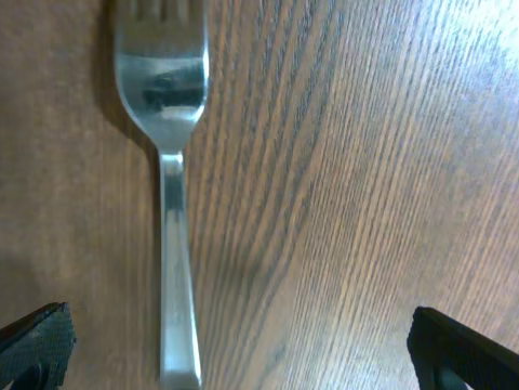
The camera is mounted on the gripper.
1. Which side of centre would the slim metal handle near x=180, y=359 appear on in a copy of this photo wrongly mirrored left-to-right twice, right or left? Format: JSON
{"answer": "left"}
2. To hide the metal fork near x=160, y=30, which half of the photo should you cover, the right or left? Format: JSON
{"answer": "left"}
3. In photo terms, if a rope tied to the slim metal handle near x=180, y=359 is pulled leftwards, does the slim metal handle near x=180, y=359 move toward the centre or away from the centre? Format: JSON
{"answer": "away from the centre"}
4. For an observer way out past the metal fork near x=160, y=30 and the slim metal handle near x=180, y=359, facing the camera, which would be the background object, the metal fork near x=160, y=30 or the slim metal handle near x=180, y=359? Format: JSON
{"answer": "the metal fork"}
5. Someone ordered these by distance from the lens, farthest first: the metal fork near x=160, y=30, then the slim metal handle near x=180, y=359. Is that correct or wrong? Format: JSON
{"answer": "wrong"}
